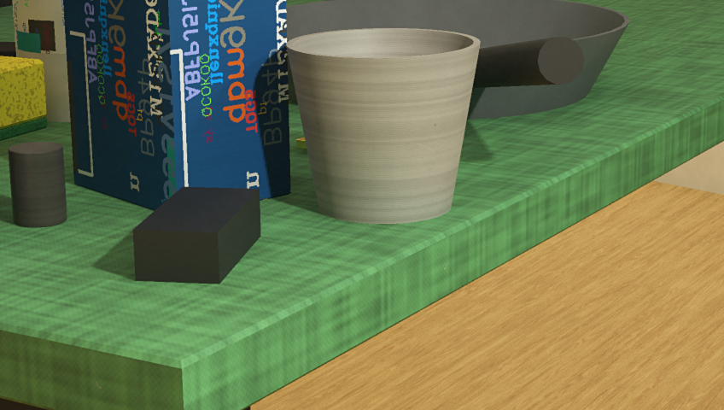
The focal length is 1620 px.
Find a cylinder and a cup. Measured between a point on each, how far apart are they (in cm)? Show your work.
Cylinder: pixel (37, 184), depth ≈ 71.0 cm
Cup: pixel (383, 119), depth ≈ 69.3 cm
Gap across the image ≈ 15.4 cm
Depth gap = 71.0 − 69.3 = 1.7 cm
Total distance = √(gap across the image² + depth gap²) = √(15.4² + 1.7²) = 15.5 cm
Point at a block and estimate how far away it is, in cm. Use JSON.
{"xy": [197, 235], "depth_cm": 62.7}
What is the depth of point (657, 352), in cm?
327.7
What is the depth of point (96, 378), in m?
0.567
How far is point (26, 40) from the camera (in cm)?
94.0
